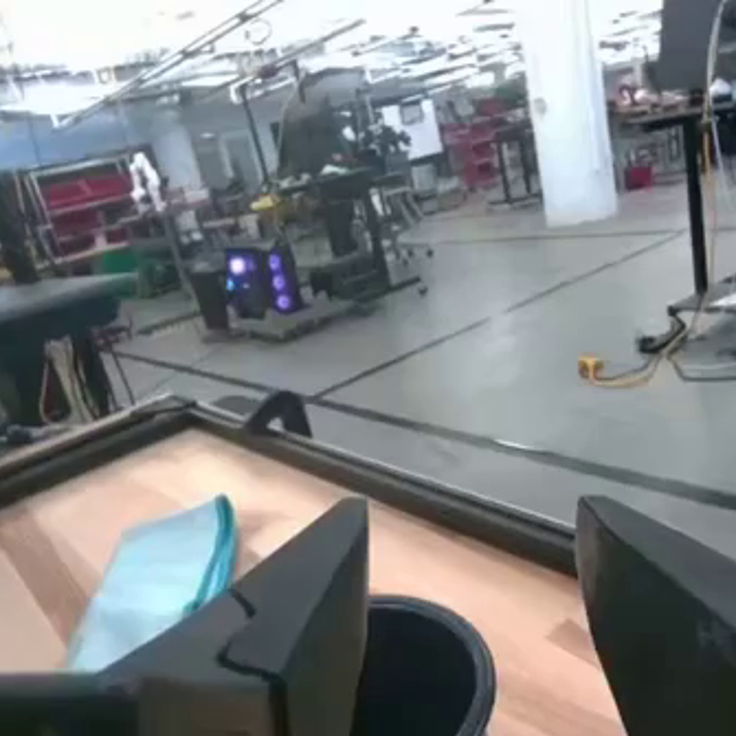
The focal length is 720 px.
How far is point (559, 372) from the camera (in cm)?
331.7
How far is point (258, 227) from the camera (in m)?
5.213
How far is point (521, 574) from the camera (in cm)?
41.8
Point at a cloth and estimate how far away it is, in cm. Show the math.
Position in the image: (170, 570)
Edges: (77, 627), (234, 522)
Size in pixels = sqrt((234 - 77)^2 + (627 - 522)^2) = 189 px
Real size ≈ 12.0 cm
Distance = focal length * real size / size in pixels = 720 * 12.0 / 189 = 45.7 cm
